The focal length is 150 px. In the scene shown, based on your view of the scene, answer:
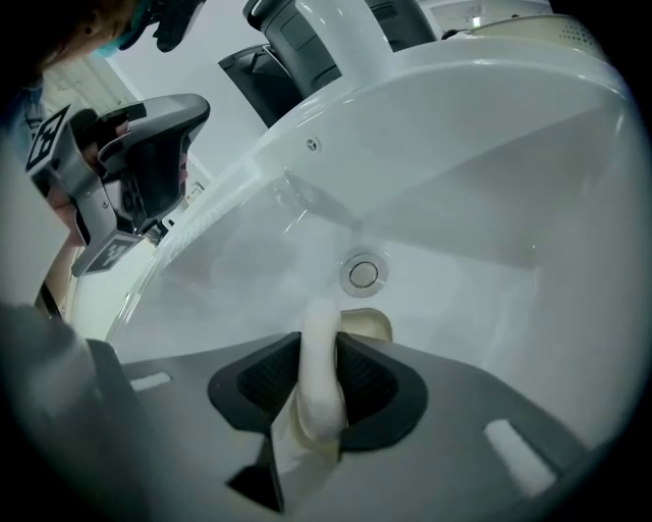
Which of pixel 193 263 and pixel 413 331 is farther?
pixel 193 263

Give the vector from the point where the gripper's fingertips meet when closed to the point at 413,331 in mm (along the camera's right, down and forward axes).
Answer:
(106, 29, 38)

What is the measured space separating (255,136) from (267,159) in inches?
8.62

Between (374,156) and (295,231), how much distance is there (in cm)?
17.9

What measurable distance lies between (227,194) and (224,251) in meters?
0.196

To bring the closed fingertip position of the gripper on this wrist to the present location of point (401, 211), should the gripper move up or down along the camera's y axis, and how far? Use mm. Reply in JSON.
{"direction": "up", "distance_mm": 109}

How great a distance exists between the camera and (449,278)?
0.464 feet

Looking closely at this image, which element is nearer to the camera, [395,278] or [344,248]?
[395,278]

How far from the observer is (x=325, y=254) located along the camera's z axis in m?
0.242

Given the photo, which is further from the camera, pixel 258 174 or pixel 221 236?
pixel 258 174

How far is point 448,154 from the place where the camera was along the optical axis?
3.72 inches

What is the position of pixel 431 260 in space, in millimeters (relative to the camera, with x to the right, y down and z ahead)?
(129, 4, 160)

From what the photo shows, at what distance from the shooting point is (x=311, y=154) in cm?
20.2

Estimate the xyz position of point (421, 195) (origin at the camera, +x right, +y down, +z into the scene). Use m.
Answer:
(0.107, -0.067, 0.144)

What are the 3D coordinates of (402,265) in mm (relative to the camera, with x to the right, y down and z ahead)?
(101, 11, 179)

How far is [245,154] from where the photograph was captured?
379 mm

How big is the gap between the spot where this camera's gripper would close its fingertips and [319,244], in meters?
0.164

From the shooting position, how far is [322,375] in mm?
85

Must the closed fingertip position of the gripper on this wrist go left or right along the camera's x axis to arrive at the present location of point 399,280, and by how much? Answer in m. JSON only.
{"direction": "right", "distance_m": 0.102}

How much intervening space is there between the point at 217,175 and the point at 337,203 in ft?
1.256

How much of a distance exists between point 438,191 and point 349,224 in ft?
0.438

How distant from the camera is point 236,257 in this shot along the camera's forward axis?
0.816 feet

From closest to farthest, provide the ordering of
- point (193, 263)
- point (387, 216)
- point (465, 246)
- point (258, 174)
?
point (465, 246) < point (387, 216) < point (193, 263) < point (258, 174)

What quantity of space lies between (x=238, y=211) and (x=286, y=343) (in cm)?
24.1

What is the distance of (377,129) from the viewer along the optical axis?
119 mm

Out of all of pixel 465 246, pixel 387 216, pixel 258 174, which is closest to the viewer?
pixel 465 246

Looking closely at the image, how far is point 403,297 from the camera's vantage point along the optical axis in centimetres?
16.5
